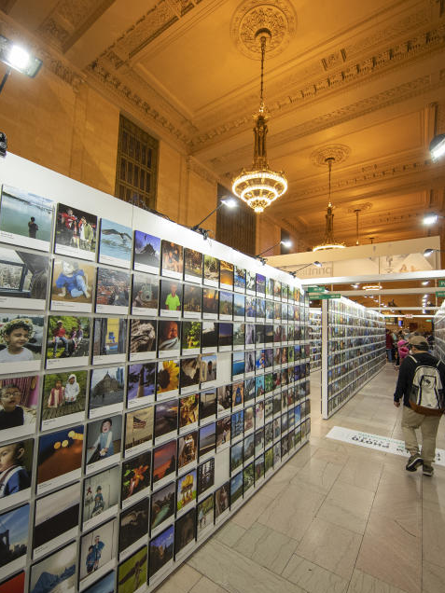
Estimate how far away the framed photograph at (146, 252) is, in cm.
235.7
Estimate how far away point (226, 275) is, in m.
3.278
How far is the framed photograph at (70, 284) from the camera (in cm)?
186.9
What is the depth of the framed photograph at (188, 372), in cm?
275.2
